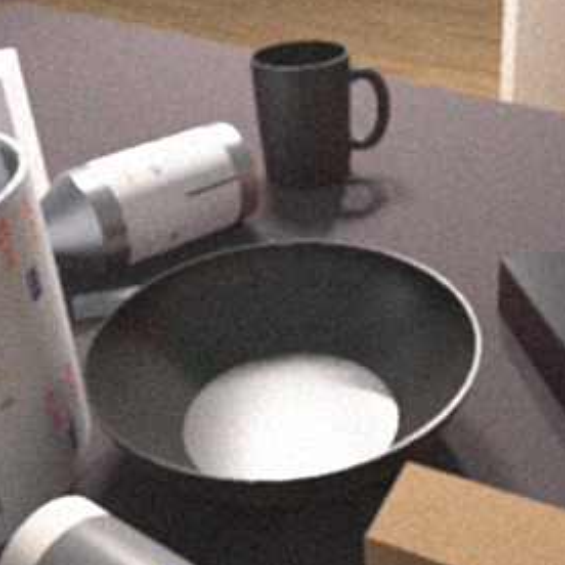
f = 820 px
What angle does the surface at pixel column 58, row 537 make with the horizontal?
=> around 6 deg
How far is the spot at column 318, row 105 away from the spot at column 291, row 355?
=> around 0.217 meters
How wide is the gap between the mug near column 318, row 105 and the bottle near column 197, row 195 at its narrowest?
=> around 0.045 meters
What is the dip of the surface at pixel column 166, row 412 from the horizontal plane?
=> around 40 deg
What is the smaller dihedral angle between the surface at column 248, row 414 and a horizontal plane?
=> around 0 deg
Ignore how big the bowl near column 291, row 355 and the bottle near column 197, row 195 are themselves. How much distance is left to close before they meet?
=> around 0.085 meters
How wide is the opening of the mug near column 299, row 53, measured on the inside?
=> around 0.069 meters
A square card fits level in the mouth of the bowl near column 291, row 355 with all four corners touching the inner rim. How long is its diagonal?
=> around 0.169 meters
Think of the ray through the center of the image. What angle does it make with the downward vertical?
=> around 59 deg
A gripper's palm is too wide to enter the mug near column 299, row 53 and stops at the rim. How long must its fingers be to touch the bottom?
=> around 0.086 meters
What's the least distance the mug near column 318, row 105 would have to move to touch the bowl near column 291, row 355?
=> around 0.169 meters
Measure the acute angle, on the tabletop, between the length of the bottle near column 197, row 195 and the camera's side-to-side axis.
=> around 36 deg
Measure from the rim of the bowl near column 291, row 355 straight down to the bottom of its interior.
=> around 0.047 meters
